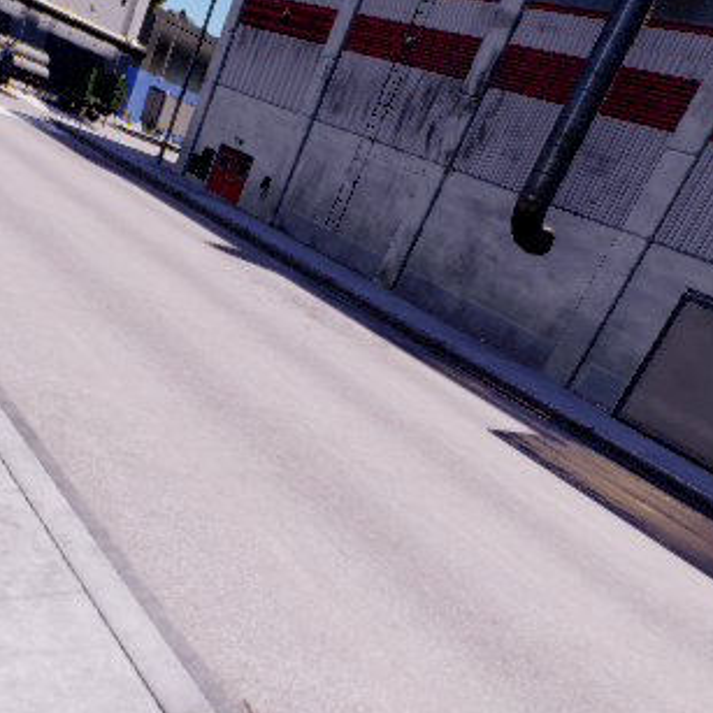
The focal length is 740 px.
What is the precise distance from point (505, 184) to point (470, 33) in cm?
618

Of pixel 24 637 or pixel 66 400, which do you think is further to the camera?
pixel 66 400

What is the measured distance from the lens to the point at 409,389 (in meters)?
16.2

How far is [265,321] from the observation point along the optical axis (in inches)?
645

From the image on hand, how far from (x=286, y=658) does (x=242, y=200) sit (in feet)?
106

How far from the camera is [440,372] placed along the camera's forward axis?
19.4 metres

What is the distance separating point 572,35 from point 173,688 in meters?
26.3

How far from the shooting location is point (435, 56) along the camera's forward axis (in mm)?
29596

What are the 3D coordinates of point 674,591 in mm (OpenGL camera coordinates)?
(4506, -3429, -11255)

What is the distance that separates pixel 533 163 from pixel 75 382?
68.9 ft

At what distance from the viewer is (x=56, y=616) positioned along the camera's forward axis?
4481 mm

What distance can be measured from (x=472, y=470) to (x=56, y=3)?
56879 mm

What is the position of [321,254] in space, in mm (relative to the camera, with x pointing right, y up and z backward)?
(-1626, 4172, -31399)

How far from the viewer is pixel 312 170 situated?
33125mm

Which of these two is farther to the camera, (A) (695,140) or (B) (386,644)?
(A) (695,140)

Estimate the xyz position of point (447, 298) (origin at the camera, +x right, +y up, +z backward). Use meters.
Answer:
(3.10, 2.01, -27.87)

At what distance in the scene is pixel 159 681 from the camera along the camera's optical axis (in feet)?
14.3

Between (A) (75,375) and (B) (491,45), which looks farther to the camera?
(B) (491,45)

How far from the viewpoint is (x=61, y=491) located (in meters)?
6.23

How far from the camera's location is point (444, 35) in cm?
2945

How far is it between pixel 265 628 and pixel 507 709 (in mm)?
2219

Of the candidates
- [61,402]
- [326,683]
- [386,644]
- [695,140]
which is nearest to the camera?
[326,683]

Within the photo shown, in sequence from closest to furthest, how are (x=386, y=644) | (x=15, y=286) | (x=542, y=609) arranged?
(x=386, y=644), (x=542, y=609), (x=15, y=286)
